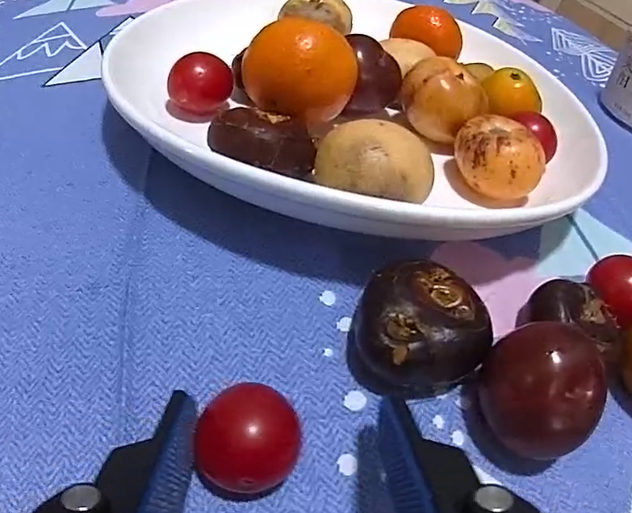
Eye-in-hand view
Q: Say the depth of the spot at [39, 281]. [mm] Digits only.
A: 153
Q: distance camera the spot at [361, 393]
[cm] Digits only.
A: 14.4
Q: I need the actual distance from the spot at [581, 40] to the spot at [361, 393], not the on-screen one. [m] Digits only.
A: 0.524
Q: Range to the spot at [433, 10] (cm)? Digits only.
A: 26.8
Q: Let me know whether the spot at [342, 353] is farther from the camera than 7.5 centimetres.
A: Yes.
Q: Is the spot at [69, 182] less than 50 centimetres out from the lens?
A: Yes.
